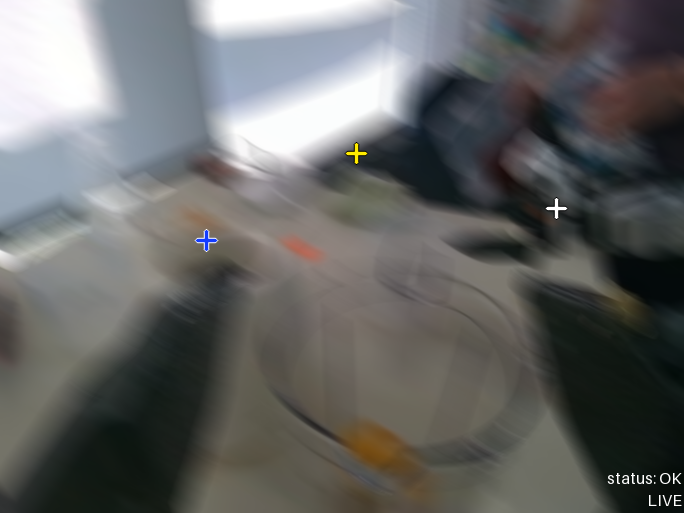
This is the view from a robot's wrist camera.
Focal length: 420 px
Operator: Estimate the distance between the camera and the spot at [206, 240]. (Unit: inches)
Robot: around 14.1 inches
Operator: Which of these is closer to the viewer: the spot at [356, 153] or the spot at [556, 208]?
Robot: the spot at [556, 208]
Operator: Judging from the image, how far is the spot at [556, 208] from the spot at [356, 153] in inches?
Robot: around 34.6 inches
